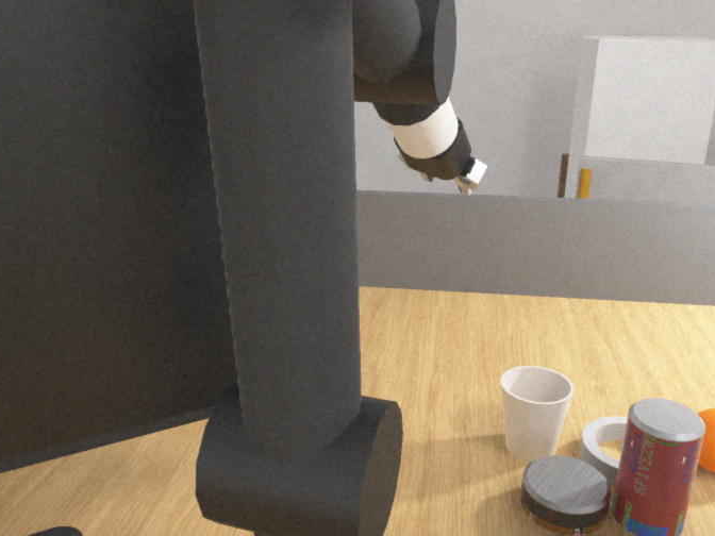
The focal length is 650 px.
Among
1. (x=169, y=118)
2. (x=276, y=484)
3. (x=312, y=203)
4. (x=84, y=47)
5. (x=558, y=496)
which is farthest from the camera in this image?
(x=558, y=496)

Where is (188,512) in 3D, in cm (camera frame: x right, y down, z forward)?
(-16.9, 24.4, 66.0)

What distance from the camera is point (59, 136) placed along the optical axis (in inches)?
17.36

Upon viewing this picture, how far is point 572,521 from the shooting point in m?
0.609

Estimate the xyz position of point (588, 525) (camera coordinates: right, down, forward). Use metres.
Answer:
(0.219, 0.244, 0.613)

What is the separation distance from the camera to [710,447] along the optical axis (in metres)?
0.677

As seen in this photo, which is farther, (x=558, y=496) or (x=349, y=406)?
(x=558, y=496)

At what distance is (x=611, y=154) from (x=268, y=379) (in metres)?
2.482

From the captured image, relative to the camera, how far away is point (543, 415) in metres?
0.690

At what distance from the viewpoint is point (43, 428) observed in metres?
0.502

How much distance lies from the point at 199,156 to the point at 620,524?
51.7cm

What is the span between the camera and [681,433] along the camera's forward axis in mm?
569

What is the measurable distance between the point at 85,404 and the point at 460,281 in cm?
75.7

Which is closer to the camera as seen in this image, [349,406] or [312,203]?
[312,203]

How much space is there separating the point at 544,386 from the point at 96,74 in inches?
22.32

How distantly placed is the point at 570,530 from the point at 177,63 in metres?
0.532

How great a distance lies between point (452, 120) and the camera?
65.5 centimetres

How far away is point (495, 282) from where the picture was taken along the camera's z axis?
114.4cm

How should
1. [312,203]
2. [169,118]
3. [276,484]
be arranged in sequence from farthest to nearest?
[169,118], [276,484], [312,203]

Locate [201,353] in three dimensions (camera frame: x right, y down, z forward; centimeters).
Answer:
(-12.7, 7.0, 53.9)

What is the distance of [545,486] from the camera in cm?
63.5

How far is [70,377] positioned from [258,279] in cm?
25.0
